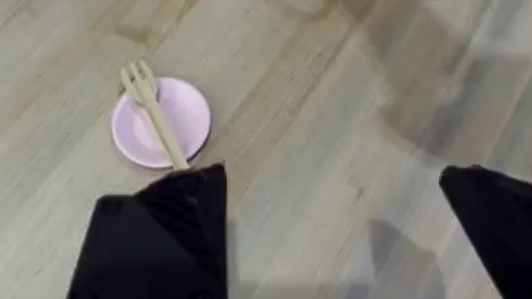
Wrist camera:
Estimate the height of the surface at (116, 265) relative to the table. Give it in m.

0.258

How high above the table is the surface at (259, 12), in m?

0.000

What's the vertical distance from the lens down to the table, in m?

0.352

